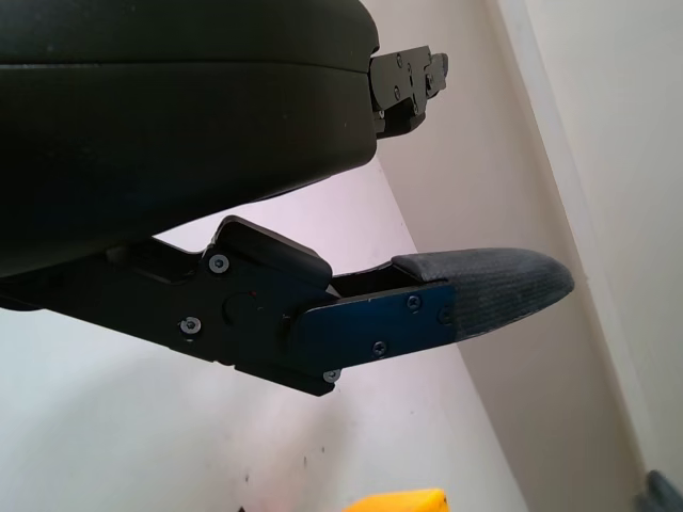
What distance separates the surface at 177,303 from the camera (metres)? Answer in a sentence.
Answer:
Relative to the camera, the surface at 177,303 sits at a depth of 0.079 metres.
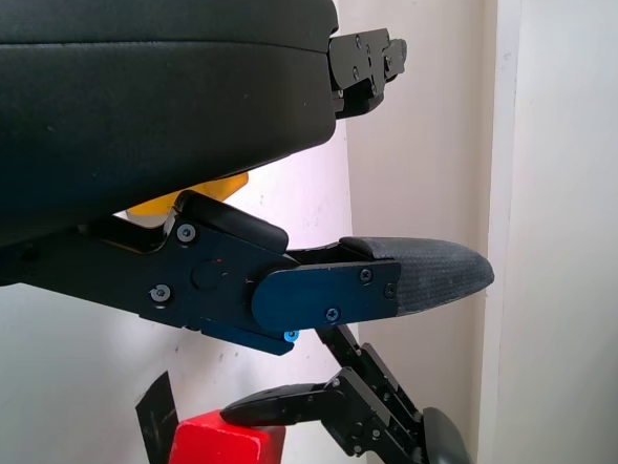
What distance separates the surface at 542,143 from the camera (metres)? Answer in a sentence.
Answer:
Relative to the camera, the surface at 542,143 sits at a depth of 0.556 metres.
